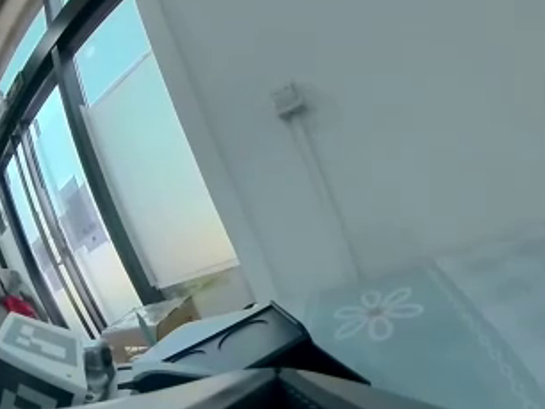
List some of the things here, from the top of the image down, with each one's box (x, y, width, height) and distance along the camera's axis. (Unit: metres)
- white wall socket: [271, 82, 35, 37], 0.733 m
- cardboard box: [102, 297, 97, 68], 1.043 m

